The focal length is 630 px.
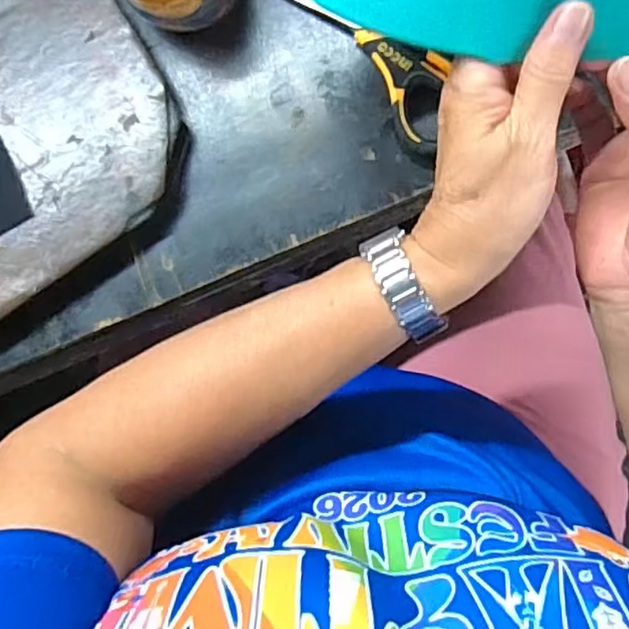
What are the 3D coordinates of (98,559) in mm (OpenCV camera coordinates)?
(-82, 93, 264)

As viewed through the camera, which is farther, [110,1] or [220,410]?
[110,1]

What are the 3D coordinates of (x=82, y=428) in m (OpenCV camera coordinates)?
(-0.100, 0.048, 0.291)

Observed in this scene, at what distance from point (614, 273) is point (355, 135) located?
177 millimetres

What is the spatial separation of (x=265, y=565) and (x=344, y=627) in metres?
0.04

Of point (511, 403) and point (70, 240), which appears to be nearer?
point (70, 240)

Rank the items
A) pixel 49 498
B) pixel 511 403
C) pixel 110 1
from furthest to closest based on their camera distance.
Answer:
pixel 511 403, pixel 110 1, pixel 49 498

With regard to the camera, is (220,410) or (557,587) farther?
(220,410)

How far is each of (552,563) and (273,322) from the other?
0.493 feet

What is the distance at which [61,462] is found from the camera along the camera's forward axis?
0.927 ft

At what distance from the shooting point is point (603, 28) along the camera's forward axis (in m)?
0.25

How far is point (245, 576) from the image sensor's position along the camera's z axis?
23.5 centimetres

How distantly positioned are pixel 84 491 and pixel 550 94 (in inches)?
9.89

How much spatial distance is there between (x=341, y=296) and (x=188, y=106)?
0.18 metres

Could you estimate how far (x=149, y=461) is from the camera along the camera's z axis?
0.29 metres

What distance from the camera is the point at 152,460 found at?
287 millimetres

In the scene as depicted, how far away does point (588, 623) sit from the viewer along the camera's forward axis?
8.40 inches

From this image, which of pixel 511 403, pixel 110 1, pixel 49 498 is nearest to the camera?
pixel 49 498

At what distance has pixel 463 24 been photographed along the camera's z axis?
0.800 feet

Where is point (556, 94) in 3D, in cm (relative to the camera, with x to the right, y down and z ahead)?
(10.0, -9.1, 24.3)

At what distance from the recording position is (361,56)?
37.4 centimetres

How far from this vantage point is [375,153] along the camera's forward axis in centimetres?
37.4

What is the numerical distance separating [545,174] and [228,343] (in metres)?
0.16
